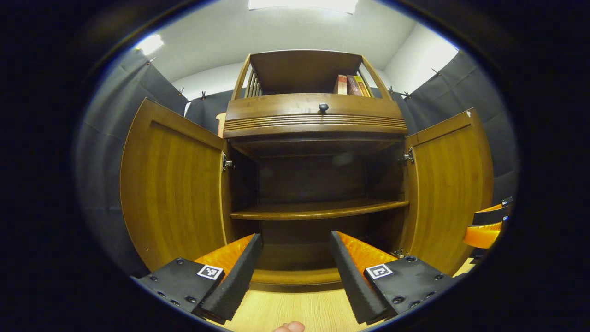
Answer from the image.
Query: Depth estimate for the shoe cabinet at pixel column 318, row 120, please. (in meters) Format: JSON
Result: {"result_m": 0.377}
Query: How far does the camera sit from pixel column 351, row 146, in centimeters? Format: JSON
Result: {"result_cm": 46.5}
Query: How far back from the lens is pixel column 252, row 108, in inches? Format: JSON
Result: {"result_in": 15.5}
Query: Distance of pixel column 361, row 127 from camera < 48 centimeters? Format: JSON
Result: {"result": true}
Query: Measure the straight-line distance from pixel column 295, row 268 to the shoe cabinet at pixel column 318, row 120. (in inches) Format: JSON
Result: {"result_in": 23.9}
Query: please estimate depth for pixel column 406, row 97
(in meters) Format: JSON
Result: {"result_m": 0.978}
